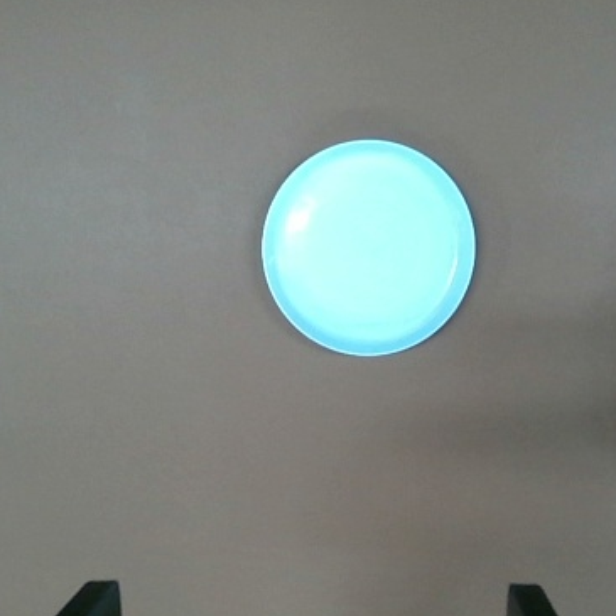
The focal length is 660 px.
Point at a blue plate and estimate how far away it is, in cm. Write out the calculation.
Location: (370, 243)
Edges: (368, 140), (368, 355)
Apparent size = 355 - 140 = 215 px
Actual size ≈ 18.6 cm
Depth = focal length · actual size / apparent size = 660 · 18.6 / 215 = 57.1 cm
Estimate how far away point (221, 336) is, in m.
0.604
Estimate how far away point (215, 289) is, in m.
0.596
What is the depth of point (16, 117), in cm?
57.1
